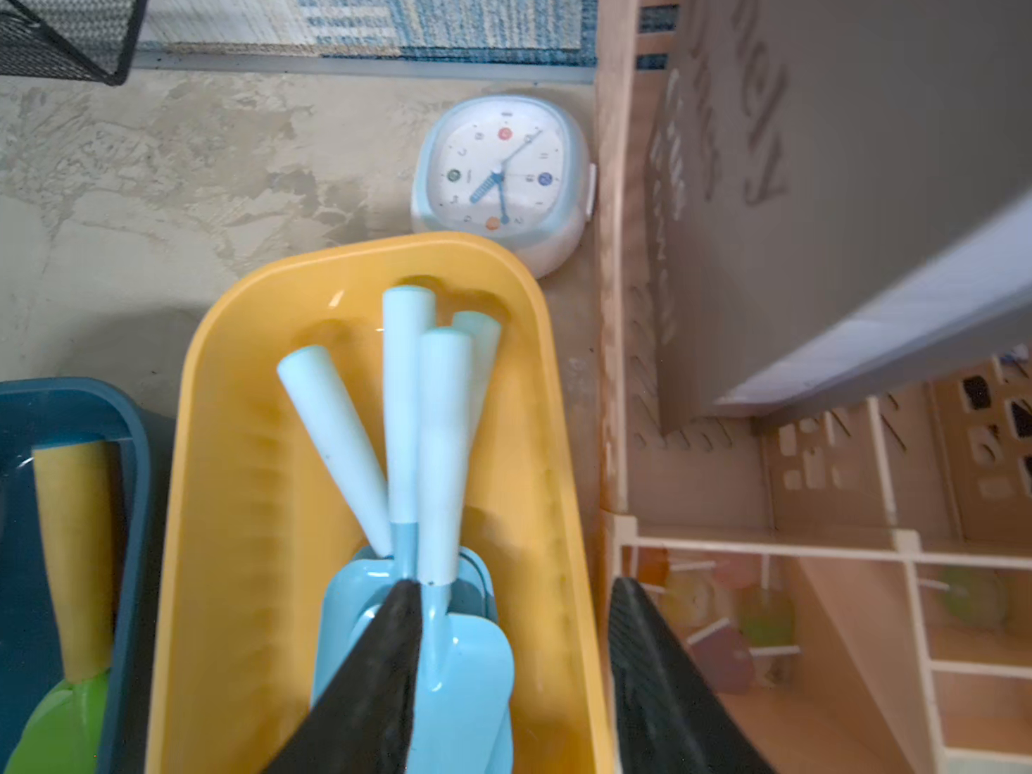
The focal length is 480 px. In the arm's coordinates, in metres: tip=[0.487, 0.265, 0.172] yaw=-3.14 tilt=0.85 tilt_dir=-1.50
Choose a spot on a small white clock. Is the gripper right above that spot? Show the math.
Small white clock: at (504, 182)
Spot straight below the gripper: (538, 582)
Offset right in the image ≈ -0.016 m
Offset up in the image ≈ 0.191 m
Image right, in the arm's axes = (cos(yaw), sin(yaw)) = (cos(-3.14), sin(-3.14)) = (-1.000, -0.002)
Image up, in the arm's axes = (-sin(yaw), cos(yaw)) = (0.002, -1.000)
Move = offset right * image right + offset up * image up = -0.016 * (-1.000, -0.002) + 0.191 * (0.002, -1.000) = (0.016, -0.191) m
Target = tip + move = (0.487, 0.265) + (0.016, -0.191) = (0.503, 0.074) m
Distance to move = sqrt(0.016^2 + (-0.191)^2) = 0.192 m
Lined up (within 0.02 m)? 0.192 >= 0.02, so no
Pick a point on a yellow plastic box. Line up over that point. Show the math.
Yellow plastic box: at (260, 537)
Spot straight below the gripper: (538, 582)
Offset right in the image ≈ -0.133 m
Offset up in the image ≈ 0.017 m
Image right, in the arm's axes = (cos(yaw), sin(yaw)) = (cos(-3.14), sin(-3.14)) = (-1.000, -0.002)
Image up, in the arm's axes = (-sin(yaw), cos(yaw)) = (0.002, -1.000)
Move = offset right * image right + offset up * image up = -0.133 * (-1.000, -0.002) + 0.017 * (0.002, -1.000) = (0.133, -0.017) m
Target = tip + move = (0.487, 0.265) + (0.133, -0.017) = (0.620, 0.248) m
Distance to move = sqrt(0.133^2 + (-0.017)^2) = 0.134 m
Lined up to begin with (within 0.02 m)? 0.134 >= 0.02, so no
